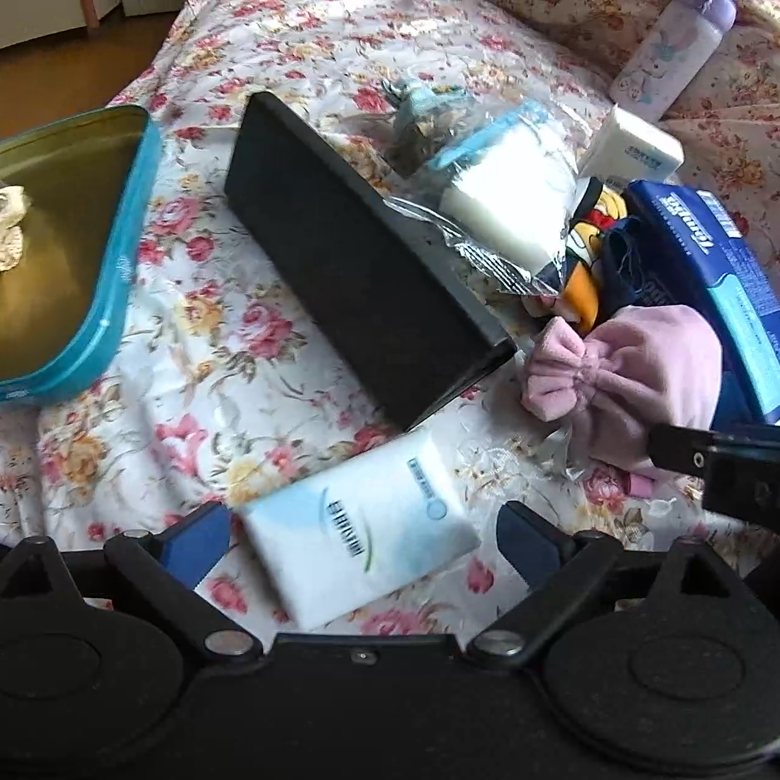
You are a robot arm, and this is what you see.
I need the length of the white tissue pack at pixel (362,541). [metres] 0.075 m
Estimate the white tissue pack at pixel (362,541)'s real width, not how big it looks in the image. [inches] 2.0 in
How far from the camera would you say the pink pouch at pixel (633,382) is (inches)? 6.8 in
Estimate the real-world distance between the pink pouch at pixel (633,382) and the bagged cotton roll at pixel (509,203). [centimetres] 9.2 cm
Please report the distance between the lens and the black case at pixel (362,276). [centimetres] 17.8 cm
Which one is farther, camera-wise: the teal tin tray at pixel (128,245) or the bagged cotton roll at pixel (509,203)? The teal tin tray
